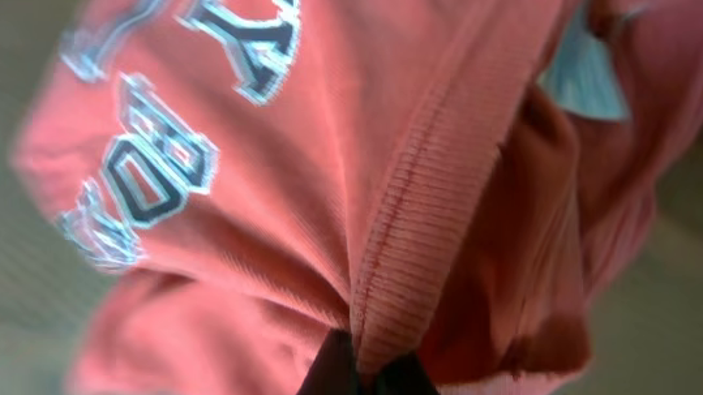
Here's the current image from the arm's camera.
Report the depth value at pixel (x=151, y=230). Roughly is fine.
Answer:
roughly 188 millimeters
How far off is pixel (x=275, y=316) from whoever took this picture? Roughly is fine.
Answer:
roughly 172 millimeters
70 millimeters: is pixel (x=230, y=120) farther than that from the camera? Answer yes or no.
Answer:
yes
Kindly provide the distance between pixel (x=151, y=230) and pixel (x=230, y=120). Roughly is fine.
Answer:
roughly 61 millimeters
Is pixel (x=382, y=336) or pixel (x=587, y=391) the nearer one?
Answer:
pixel (x=382, y=336)
